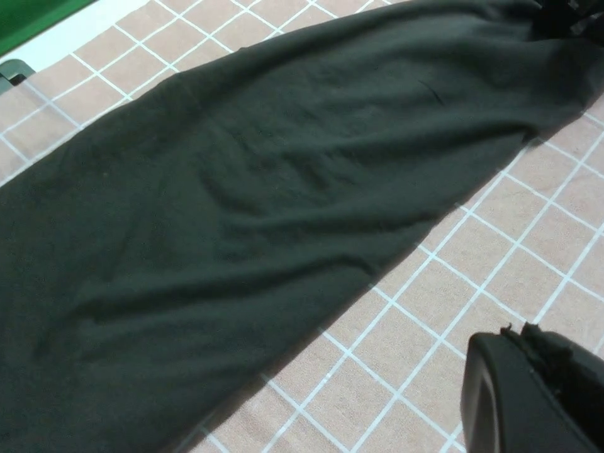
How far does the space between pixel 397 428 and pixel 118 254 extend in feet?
0.723

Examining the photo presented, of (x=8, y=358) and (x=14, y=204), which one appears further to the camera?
(x=14, y=204)

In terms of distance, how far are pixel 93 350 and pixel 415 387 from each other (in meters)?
0.207

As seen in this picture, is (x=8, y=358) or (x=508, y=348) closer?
(x=508, y=348)

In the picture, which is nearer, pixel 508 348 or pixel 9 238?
pixel 508 348

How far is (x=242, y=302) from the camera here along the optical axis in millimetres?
385

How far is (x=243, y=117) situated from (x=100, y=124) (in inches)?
4.52

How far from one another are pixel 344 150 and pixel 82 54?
0.837 feet

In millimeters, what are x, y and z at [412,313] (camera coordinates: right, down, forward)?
(75, 59, 386)

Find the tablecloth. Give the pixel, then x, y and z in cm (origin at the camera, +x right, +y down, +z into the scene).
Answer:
(587,220), at (21.3, -0.4, 42.8)

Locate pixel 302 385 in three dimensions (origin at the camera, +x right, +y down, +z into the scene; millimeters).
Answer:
(0, 102, 360)

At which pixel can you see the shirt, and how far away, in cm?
(210, 189), 41.9 cm

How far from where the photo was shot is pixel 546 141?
1.528 feet

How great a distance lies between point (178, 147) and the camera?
0.441 meters

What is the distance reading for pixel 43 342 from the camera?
1.209 ft

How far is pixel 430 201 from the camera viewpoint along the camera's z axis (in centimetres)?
43.2

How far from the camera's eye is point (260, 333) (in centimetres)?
37.4

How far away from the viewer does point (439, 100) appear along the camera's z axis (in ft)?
1.536

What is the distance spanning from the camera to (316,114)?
452 mm
